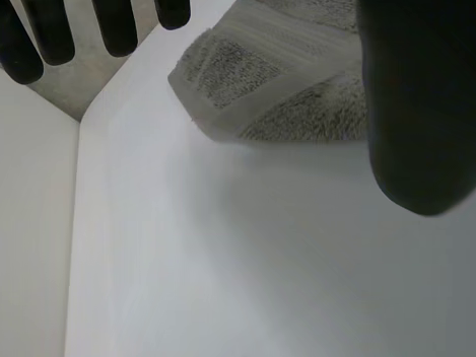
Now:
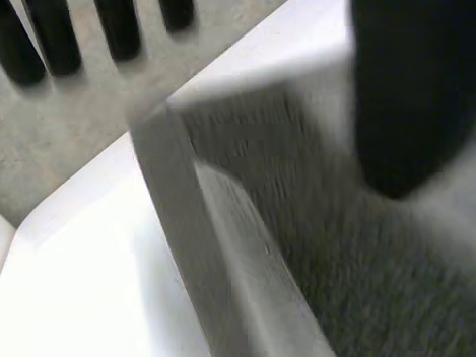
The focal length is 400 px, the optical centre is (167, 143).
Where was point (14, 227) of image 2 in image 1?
[78, 121]
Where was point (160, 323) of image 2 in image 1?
[203, 143]
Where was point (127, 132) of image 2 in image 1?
[157, 25]
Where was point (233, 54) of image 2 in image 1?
out of view
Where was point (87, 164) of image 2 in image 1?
[128, 60]
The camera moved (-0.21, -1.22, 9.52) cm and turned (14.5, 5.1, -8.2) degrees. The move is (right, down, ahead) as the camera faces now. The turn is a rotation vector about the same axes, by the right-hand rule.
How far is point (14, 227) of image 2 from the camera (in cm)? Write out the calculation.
Same point in image 1: (78, 121)
Lens distortion: small
With the camera's turn undone = (78, 121) rotated by (-14.5, -5.1, 8.2) degrees = (35, 208)
Disparity in x = 35 − 14 = 21 px
Pixels from centre = 35 − 167 = -132 px
Depth = (focal length × move right − pixels from centre × move ahead) ÷ disparity = (400 × (-0.21) − (-132) × 9.52) ÷ 21 = (-84 − (-1256.64)) ÷ 21 = 1172.64 ÷ 21 = 55.8 cm
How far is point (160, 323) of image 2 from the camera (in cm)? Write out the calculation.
Same point in image 1: (203, 143)
Lens distortion: small
With the camera's turn undone = (203, 143) rotated by (-14.5, -5.1, 8.2) degrees = (160, 249)
Disparity in y = 249 − 323 = -74 px
Pixels from centre = 249 − 143 = 106 px
Depth = (focal length × move down − pixels from centre × move ahead) ÷ disparity = (400 × (-1.22) − 106 × 9.52) ÷ (-74) = (-488 − 1009.12) ÷ (-74) = -1497.12 ÷ (-74) = 20.2 cm
